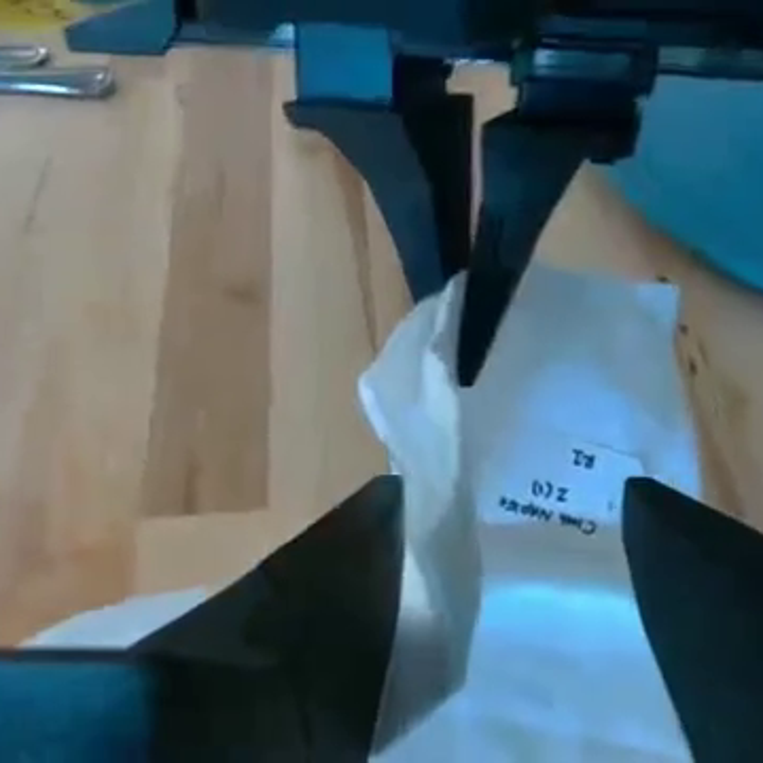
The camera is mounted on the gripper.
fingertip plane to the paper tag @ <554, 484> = 4 inches.
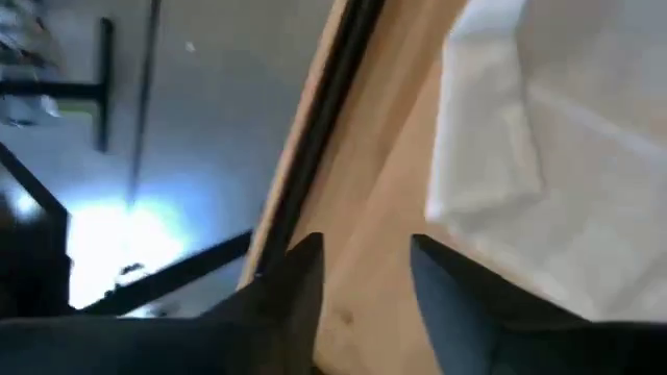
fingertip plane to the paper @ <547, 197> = 5 inches.
